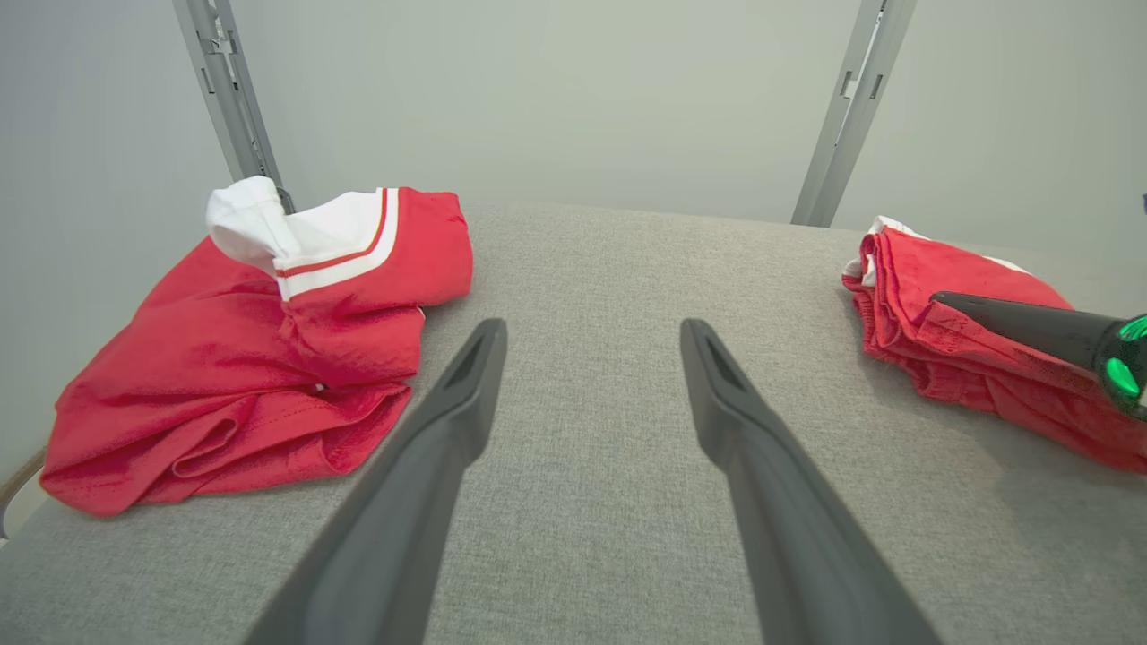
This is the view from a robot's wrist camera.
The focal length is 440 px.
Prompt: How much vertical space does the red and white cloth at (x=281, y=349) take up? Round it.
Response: about 4 inches

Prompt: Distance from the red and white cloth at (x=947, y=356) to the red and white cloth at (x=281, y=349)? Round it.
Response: about 14 inches

